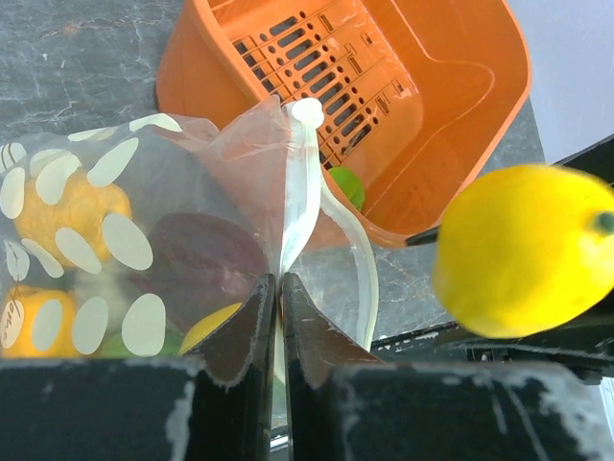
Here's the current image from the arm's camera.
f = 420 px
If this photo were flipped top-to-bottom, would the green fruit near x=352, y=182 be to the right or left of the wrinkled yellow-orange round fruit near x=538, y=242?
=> left
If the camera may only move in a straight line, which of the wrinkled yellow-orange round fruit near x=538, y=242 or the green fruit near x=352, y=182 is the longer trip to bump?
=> the green fruit
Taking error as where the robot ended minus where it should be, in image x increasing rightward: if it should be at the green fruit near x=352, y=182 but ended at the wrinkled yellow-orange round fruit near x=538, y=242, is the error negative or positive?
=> positive
